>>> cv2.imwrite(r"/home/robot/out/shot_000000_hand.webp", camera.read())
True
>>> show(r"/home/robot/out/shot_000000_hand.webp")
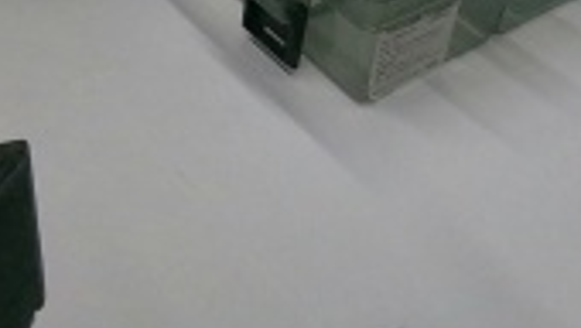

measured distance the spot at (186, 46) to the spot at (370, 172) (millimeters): 80
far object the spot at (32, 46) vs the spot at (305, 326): spot at (32, 46)
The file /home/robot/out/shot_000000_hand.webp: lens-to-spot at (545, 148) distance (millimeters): 227
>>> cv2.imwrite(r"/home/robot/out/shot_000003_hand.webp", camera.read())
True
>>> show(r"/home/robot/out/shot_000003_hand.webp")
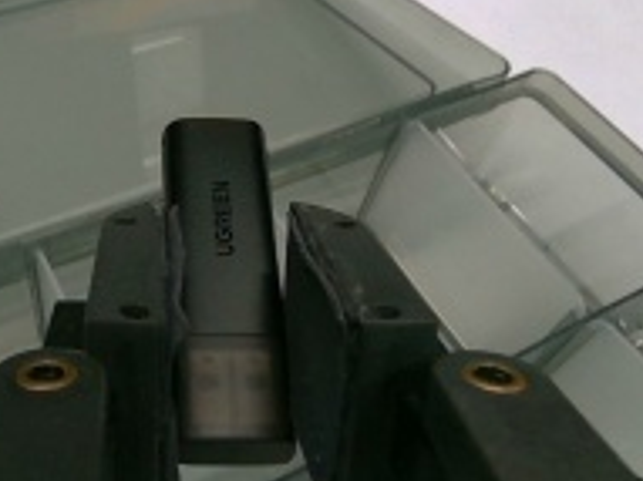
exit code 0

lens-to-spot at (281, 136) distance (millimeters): 226
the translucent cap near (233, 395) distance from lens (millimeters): 89
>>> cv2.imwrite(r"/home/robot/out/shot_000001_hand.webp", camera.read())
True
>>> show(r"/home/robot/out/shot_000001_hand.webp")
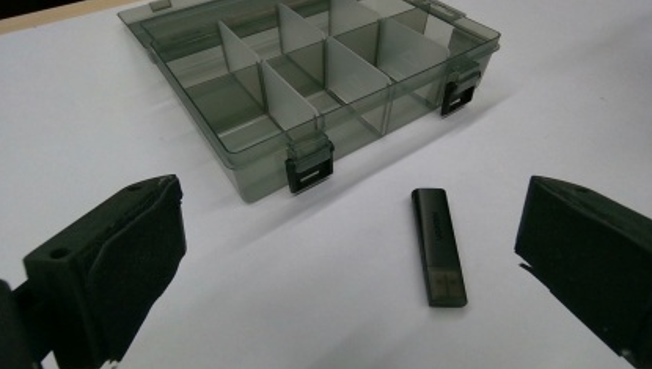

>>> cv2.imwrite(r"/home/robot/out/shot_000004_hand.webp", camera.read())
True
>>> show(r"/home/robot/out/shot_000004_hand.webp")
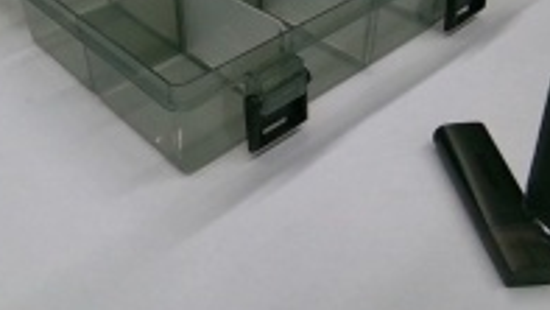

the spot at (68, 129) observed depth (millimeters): 233
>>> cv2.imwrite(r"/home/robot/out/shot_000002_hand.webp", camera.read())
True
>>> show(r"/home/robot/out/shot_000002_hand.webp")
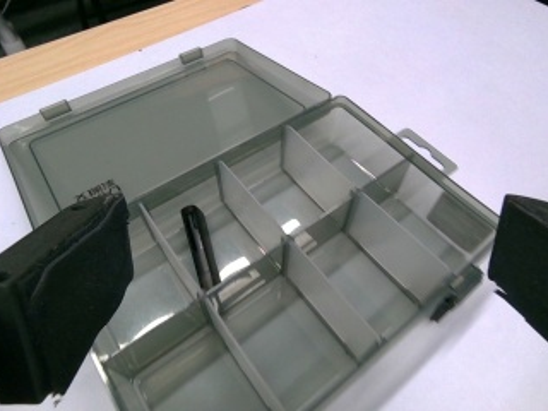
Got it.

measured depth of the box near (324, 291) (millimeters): 177
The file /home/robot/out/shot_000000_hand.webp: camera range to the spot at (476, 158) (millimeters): 222
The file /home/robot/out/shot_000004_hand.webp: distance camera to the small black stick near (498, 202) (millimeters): 200
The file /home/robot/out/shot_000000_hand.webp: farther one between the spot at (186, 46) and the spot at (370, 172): spot at (186, 46)
